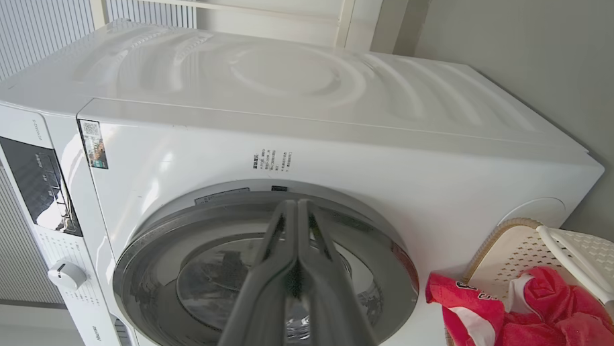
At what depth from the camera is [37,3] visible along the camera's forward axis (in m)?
1.03

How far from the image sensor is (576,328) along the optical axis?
1.346 feet

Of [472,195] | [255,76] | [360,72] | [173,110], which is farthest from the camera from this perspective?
[360,72]

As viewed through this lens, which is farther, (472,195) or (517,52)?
(517,52)

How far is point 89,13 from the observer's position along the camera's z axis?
1.06 meters

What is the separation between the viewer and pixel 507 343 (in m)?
0.45

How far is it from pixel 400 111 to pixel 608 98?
0.28 m

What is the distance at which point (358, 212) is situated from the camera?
442 mm

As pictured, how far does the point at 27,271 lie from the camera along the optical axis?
5.659 feet

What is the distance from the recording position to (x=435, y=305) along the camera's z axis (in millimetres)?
607

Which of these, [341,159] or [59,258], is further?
[59,258]

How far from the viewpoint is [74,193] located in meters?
0.43

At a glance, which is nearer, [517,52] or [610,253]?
[610,253]

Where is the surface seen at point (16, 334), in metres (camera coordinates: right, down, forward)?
(-1.627, 0.909, 1.737)

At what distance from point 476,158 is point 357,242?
0.602 feet

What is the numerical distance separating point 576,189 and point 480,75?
13.17 inches

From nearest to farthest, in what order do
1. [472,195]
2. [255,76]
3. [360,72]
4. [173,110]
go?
[173,110]
[472,195]
[255,76]
[360,72]

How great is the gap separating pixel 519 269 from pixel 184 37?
72.3 cm

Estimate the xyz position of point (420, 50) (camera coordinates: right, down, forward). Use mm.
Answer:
(361, -393, 1057)

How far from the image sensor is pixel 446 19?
0.91 metres

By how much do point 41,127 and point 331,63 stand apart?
0.49 metres

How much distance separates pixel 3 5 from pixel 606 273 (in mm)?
1677

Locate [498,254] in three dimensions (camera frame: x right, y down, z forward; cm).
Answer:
(28.3, 12.0, 50.9)
